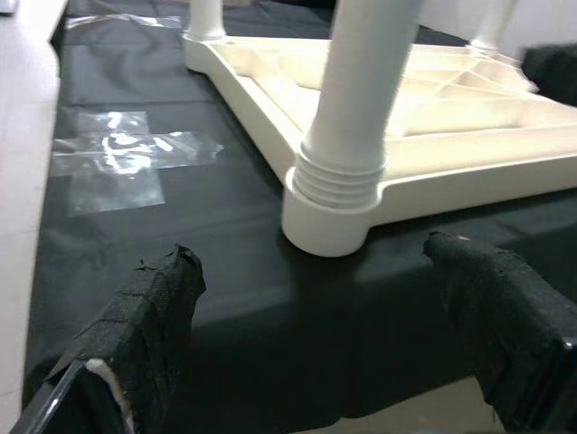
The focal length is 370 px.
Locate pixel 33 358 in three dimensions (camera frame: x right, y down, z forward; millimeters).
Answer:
(-95, 52, 135)

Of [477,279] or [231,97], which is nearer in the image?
[477,279]

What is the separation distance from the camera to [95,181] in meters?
0.22

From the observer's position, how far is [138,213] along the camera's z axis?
20.5cm

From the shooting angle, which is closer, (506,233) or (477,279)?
(477,279)

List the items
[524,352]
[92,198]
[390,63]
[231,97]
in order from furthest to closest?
[231,97]
[92,198]
[390,63]
[524,352]

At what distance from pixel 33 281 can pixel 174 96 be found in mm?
220

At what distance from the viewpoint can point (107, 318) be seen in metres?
0.07

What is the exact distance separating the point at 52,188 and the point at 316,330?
17.2 cm

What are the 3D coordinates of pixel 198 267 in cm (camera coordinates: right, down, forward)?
(-2.6, 1.4, 10.5)

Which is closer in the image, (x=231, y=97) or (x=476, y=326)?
(x=476, y=326)

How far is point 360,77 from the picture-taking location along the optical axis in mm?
145

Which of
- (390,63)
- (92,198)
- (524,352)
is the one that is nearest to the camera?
(524,352)

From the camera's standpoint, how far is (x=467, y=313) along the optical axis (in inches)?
3.28

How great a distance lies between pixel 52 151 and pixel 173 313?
218mm

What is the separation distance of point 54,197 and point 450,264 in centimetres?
20.8

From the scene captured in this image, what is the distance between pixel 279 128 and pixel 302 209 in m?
0.09

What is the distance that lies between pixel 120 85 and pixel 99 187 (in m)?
0.17

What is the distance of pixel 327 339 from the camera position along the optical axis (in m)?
0.18

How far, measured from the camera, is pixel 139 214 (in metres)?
0.20

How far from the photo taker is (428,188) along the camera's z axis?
208mm

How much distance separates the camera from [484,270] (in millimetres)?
78

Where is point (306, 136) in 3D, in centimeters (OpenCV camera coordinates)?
(0.9, -3.9, 17.7)
